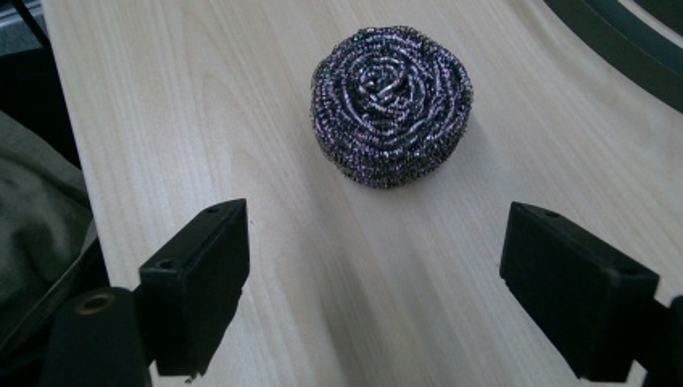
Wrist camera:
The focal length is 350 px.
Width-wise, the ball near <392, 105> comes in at 5.6 centimetres.
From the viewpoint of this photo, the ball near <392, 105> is 11.8 centimetres away.
